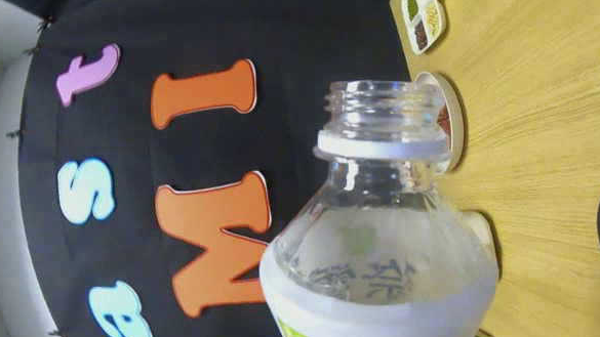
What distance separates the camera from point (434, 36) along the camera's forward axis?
1.664 feet

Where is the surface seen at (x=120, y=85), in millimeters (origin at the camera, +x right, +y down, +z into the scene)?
(-562, -298, 900)

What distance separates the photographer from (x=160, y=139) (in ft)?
2.751

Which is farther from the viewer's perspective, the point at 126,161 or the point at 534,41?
the point at 126,161

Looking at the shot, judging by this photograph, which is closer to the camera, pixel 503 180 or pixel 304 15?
pixel 503 180

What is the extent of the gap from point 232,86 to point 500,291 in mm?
777

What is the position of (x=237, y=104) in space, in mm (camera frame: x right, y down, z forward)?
(-161, -182, 823)

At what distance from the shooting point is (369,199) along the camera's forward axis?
0.075 metres

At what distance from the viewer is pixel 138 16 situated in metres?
0.943

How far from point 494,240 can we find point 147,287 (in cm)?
82.0

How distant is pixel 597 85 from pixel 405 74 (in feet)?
2.012

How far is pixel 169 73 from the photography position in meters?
0.874

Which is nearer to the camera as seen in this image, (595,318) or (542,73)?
(595,318)

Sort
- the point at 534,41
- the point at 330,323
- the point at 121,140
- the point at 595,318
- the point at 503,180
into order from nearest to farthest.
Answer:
1. the point at 330,323
2. the point at 595,318
3. the point at 534,41
4. the point at 503,180
5. the point at 121,140

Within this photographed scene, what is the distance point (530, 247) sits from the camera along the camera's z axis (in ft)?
1.012

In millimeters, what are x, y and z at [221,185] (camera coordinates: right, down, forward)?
(-190, 44, 790)

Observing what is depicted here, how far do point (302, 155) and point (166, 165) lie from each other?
13.90 inches

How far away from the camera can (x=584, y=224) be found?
0.717 ft

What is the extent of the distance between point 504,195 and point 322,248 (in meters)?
0.394

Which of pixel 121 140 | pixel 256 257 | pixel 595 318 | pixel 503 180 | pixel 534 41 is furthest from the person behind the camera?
pixel 121 140

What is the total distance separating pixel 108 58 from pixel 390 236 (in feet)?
3.887

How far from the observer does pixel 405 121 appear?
7.2 cm

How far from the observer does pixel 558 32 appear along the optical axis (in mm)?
223
